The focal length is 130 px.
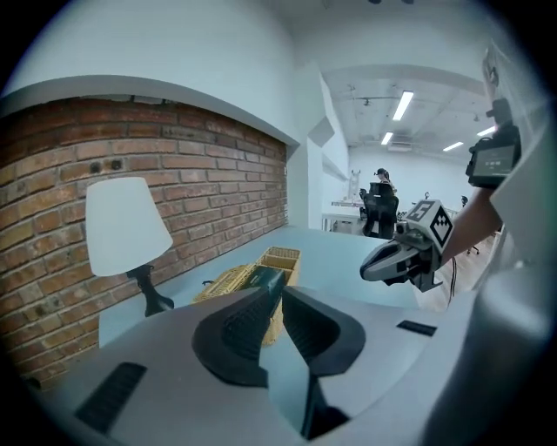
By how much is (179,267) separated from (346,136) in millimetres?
6106

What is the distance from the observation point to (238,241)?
0.709m

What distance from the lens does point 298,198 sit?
1079 millimetres

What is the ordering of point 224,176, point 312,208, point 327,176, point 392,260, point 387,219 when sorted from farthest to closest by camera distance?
point 327,176, point 387,219, point 312,208, point 224,176, point 392,260

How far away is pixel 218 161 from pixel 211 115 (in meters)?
0.225

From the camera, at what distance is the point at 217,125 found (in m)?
0.498

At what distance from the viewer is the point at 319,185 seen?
123.1cm

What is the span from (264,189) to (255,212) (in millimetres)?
174

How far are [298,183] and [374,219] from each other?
131.3 cm

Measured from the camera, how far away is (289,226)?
106.7cm

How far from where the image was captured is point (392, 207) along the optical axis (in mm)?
1337

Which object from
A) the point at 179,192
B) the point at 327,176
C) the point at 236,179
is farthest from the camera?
the point at 327,176

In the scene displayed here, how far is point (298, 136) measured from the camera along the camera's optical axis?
0.928 m

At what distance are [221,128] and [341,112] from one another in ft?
13.287

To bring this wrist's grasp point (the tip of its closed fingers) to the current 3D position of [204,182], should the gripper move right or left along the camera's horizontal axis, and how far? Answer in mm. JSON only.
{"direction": "left", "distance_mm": 318}

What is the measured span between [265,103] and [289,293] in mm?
857

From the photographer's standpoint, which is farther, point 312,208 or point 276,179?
point 312,208

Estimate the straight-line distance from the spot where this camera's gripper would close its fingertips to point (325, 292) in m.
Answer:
0.341

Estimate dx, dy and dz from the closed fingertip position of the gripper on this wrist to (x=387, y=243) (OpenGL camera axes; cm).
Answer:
(22.5, 1.4, -11.8)

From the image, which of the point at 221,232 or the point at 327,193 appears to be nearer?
the point at 221,232

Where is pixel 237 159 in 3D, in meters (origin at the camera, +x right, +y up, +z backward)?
(-0.210, 0.342, -0.635)

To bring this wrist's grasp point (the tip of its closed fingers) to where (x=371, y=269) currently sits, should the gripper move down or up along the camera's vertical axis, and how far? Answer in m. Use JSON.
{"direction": "down", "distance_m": 0.023}

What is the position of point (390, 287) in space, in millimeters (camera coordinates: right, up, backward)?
(387, -216, -341)

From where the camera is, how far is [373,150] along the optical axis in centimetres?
418.4

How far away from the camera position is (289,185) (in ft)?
3.578

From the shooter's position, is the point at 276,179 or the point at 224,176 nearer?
the point at 224,176

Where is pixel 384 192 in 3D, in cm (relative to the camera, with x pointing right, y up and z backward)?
(134.6, 41.1, -136.0)
